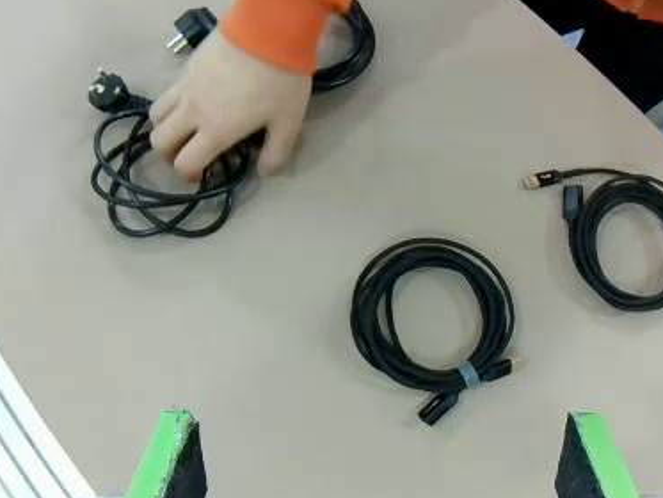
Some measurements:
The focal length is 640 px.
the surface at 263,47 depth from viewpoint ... 18.0 in
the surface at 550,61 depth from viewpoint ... 23.2 in
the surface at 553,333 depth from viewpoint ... 20.0 in
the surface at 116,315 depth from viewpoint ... 20.3 in
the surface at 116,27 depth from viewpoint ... 23.8 in
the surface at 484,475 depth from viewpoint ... 18.7 in
